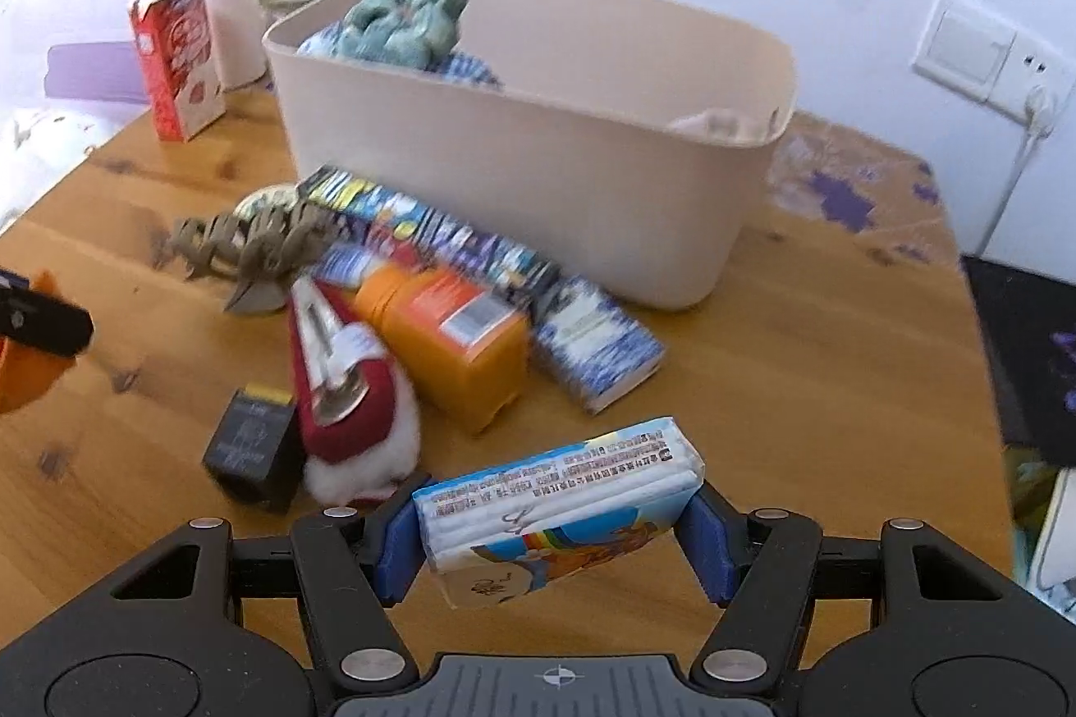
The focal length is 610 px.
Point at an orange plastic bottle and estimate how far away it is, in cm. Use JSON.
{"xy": [446, 343], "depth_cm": 24.2}
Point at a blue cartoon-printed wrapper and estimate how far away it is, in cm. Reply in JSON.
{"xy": [562, 498], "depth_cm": 10.6}
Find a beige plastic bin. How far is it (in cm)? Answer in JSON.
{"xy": [562, 162], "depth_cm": 25.4}
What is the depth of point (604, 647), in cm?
21.2
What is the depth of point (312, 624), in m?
0.063
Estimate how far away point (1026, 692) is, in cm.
4.2
